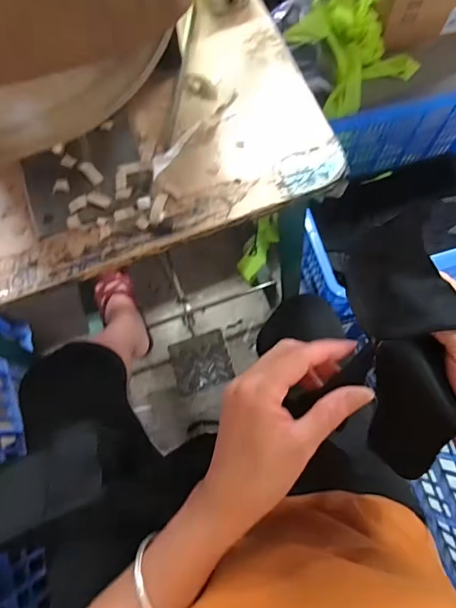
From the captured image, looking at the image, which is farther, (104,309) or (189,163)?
(104,309)

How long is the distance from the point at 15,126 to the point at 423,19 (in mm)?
1118

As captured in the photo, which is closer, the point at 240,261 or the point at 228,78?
the point at 228,78

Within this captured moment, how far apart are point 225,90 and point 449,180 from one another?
968 mm

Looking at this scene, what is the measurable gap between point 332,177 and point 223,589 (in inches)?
14.00

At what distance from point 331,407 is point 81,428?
0.261 meters

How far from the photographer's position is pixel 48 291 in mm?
1035

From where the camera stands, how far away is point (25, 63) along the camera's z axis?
0.639 feet

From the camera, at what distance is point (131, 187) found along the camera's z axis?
40.5 cm

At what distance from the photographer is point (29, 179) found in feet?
1.347

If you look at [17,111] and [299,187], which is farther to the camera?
[299,187]

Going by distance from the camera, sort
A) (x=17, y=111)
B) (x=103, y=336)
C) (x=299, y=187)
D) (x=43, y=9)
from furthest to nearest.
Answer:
(x=103, y=336) > (x=299, y=187) > (x=17, y=111) > (x=43, y=9)

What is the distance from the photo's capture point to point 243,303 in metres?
1.109

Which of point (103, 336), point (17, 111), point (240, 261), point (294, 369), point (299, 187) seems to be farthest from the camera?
point (240, 261)

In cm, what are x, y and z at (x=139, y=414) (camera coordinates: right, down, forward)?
(-21.8, 26.7, 104.4)

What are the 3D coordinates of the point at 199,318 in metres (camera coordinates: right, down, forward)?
(-0.075, 0.036, 1.111)

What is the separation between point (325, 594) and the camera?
0.298 m

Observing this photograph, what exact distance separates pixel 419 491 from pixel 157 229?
1.693ft

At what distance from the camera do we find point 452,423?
0.296 m

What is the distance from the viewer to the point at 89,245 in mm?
393

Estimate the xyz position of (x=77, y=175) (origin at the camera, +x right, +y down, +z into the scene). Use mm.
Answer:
(-150, -129, 407)

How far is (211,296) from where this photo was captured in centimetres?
112.4

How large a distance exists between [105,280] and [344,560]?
77.0 cm
